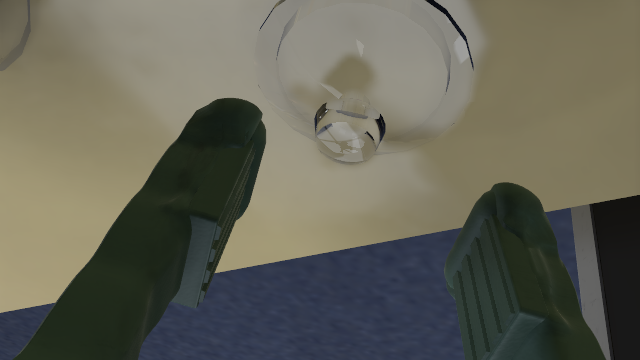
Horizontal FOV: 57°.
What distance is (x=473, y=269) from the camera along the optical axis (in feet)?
0.414

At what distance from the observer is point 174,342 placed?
2.415 metres

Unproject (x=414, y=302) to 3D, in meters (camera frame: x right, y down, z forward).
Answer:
(0.292, 0.379, 1.808)

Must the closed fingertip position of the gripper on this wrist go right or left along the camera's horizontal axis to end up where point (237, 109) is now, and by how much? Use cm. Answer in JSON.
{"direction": "left", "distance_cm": 2.6}

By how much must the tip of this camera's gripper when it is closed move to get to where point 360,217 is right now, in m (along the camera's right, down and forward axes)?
(0.009, 0.012, 0.128)

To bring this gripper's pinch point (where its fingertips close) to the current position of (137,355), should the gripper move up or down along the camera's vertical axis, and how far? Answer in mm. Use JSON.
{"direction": "down", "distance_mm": 21}

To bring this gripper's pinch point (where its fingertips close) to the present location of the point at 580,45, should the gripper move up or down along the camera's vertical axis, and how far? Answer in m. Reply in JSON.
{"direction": "up", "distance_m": 0.045}

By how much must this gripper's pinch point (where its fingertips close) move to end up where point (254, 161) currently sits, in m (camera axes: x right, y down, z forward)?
(-0.023, -0.008, -0.010)

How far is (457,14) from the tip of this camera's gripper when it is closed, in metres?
0.076

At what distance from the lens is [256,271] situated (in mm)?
1846

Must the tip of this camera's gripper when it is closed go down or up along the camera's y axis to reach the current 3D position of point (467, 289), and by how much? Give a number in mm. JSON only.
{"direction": "down", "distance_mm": 19}

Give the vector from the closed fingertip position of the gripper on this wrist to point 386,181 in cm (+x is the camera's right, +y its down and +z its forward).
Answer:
(1.8, -0.4, 10.6)

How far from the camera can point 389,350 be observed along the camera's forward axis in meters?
2.095

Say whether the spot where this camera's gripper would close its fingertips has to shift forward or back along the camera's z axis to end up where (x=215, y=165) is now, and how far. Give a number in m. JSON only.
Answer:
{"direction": "back", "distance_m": 0.026}

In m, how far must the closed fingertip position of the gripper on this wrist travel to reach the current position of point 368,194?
0.115

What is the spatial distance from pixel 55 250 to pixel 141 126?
0.143m

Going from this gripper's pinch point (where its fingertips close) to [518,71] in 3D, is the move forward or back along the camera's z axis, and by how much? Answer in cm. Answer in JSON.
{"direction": "forward", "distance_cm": 5.3}

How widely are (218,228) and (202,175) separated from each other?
13 millimetres

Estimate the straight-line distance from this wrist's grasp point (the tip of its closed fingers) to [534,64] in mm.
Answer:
87
